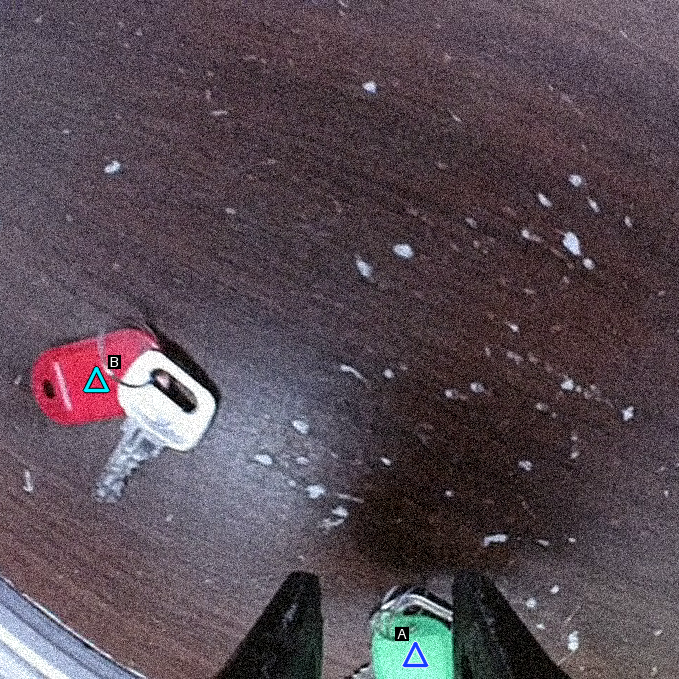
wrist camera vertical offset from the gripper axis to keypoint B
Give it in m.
Go 0.031 metres up.
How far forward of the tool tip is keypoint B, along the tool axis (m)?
Roughly 0.036 metres.
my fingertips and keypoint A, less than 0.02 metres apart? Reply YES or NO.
NO
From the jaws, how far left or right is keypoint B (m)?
About 0.077 metres to the left.
